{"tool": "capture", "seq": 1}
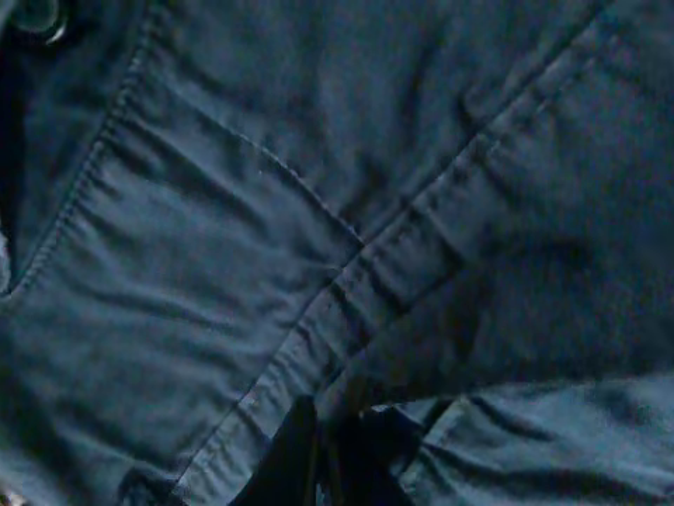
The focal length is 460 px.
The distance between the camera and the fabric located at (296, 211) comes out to 11.1 centimeters.
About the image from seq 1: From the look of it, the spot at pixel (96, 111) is 13.6 centimeters from the camera.
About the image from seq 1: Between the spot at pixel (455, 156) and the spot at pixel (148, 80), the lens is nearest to the spot at pixel (455, 156).
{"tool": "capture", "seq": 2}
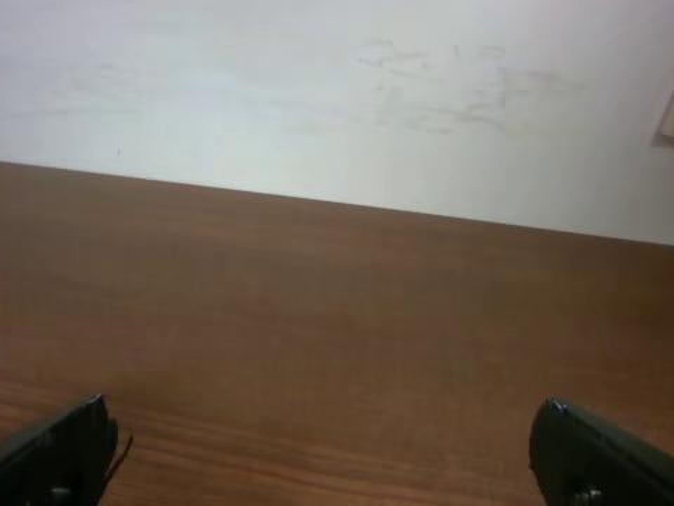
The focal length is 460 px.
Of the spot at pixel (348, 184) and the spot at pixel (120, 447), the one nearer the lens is the spot at pixel (120, 447).
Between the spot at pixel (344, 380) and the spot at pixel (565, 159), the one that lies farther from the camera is the spot at pixel (565, 159).
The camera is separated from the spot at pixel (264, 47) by 54.0 centimeters.
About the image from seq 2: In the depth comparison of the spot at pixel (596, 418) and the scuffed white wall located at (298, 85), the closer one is the spot at pixel (596, 418).
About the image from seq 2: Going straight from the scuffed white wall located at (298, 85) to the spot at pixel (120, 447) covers 44.1 centimeters.
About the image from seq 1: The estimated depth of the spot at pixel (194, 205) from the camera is 12.3 centimeters.
